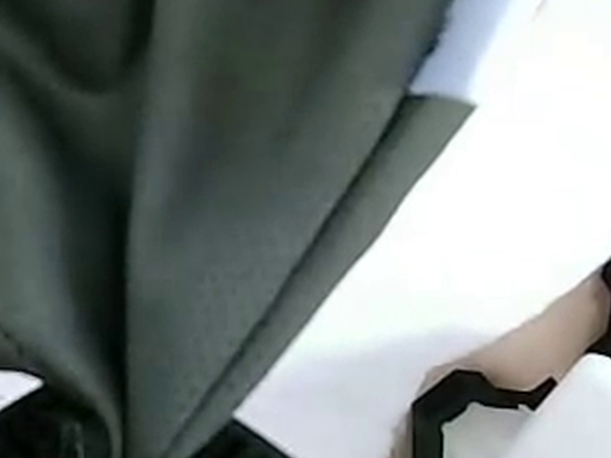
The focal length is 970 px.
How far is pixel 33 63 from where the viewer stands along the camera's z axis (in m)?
0.139

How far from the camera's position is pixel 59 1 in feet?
0.442

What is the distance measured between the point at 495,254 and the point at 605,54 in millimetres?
46

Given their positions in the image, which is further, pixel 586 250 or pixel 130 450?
pixel 586 250

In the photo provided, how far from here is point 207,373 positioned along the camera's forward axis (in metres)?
0.117

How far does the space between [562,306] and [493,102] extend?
6.5 centimetres

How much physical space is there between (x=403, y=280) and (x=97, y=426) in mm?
103

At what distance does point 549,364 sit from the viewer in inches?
9.75

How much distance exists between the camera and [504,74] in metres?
0.193

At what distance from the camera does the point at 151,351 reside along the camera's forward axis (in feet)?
0.387

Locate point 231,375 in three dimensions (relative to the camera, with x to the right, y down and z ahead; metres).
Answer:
(-0.009, 0.018, 0.118)

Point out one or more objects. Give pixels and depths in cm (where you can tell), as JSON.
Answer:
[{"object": "small white label", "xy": [482, 26]}, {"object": "dark shirt", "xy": [26, 5], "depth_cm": 13.6}]

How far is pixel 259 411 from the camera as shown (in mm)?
216

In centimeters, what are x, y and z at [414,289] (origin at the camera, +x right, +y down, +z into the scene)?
(2.3, 1.3, 21.4)

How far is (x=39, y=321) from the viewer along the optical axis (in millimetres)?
123

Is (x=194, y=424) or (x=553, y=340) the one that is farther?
(x=553, y=340)
